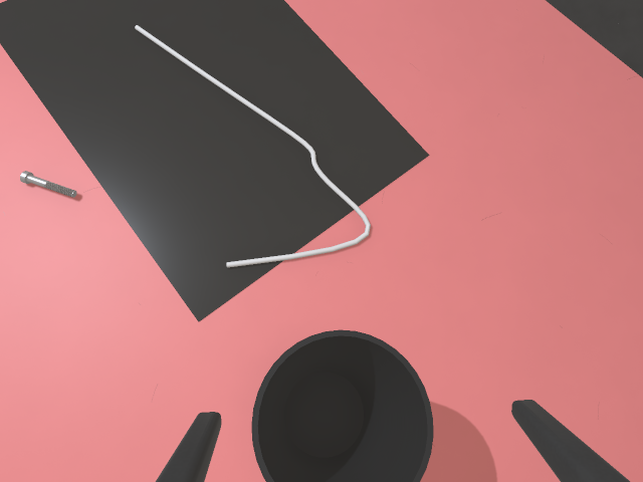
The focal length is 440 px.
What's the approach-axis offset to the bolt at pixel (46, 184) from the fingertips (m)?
0.237 m
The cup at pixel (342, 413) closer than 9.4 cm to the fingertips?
No
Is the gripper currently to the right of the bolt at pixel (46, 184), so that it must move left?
Yes
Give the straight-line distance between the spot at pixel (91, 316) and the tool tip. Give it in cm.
26.5 cm
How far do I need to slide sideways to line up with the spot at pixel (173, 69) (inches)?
Left: 5.4 in
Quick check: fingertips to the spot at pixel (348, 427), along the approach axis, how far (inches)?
6.5 in
